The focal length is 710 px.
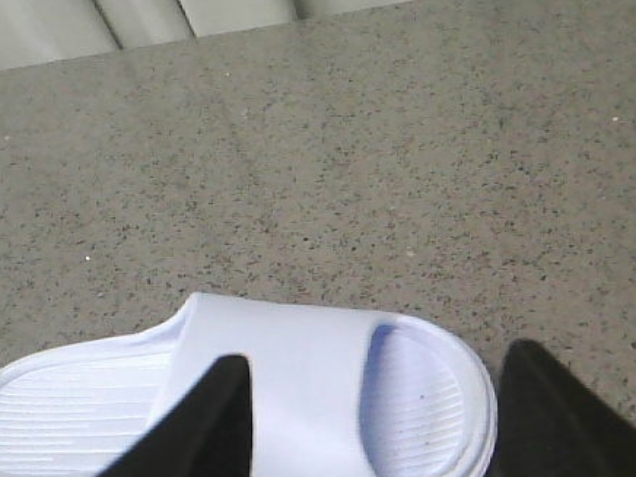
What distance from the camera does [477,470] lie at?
255 millimetres

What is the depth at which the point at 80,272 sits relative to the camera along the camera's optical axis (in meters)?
0.439

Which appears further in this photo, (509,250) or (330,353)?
(509,250)

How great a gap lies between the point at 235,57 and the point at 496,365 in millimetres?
378

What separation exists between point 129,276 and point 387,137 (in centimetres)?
17.7

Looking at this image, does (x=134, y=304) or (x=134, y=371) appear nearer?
(x=134, y=371)

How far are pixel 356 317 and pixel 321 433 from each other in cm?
5.6

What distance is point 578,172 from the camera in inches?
14.87

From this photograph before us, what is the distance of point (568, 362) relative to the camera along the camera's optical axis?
0.978ft

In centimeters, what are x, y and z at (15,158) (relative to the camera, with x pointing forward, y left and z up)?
(56.4, 22.8, 6.1)

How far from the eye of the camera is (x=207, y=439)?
88mm

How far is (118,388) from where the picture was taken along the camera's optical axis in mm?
331

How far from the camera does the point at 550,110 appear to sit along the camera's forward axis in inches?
16.67

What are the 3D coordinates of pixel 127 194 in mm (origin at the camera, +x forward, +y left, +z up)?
(486, 125, 29)

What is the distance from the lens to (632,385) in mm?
282

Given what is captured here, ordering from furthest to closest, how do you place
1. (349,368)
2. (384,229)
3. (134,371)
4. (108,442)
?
(384,229)
(134,371)
(108,442)
(349,368)

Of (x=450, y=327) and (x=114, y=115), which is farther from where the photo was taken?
(x=114, y=115)

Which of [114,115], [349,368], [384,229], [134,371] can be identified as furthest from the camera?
[114,115]

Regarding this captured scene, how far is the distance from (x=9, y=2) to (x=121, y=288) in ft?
1.205

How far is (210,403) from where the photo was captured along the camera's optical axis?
97mm

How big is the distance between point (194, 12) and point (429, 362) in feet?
1.449

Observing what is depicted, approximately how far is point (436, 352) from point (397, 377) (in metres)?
0.019

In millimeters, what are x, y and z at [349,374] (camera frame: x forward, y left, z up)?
(276, -12, -52)
